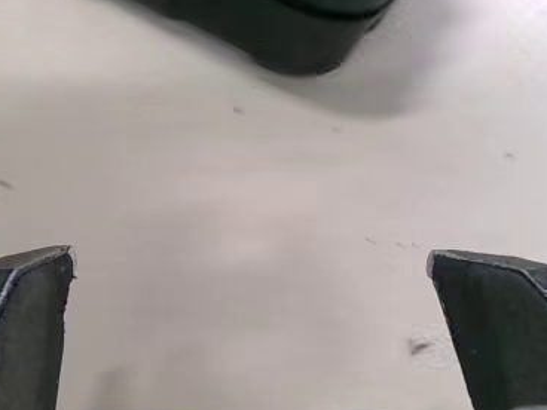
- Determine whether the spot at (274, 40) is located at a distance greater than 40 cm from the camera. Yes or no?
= no
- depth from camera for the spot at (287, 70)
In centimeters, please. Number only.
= 22.2
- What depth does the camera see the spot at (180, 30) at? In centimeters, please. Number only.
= 21.3
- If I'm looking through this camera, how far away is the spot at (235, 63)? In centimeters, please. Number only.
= 21.1
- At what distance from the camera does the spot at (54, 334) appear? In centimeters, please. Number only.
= 8.7
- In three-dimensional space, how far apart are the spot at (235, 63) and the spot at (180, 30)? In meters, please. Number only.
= 0.024
